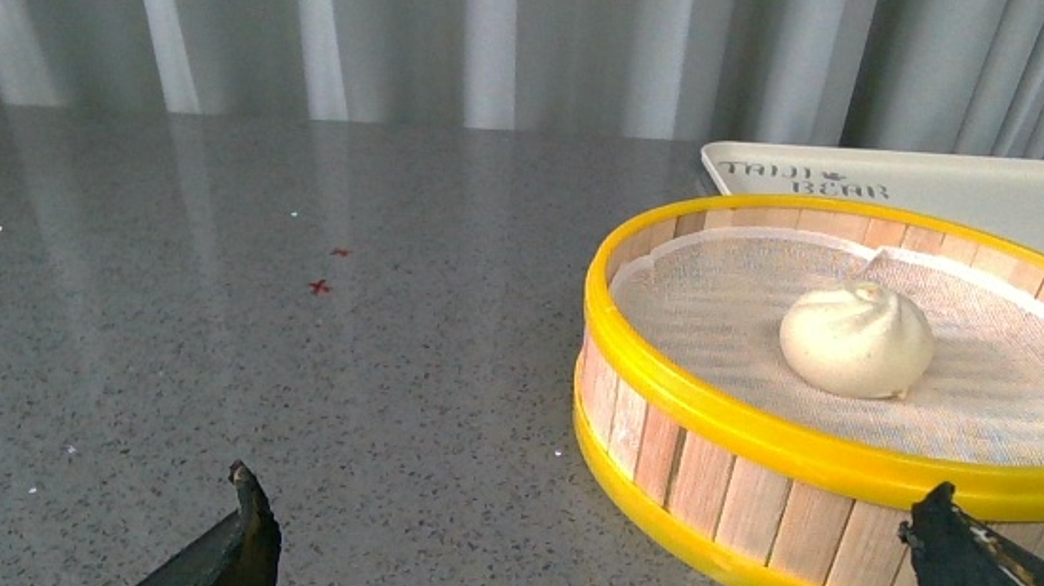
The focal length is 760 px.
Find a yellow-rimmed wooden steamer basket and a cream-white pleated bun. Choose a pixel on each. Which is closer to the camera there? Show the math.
Yellow-rimmed wooden steamer basket: pixel (731, 488), depth ≈ 23.7 cm
Cream-white pleated bun: pixel (856, 339), depth ≈ 29.1 cm
Compare the depths: 23.7 < 29.1
Answer: yellow-rimmed wooden steamer basket
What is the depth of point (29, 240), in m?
0.471
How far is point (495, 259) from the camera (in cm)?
46.8
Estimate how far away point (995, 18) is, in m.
0.640
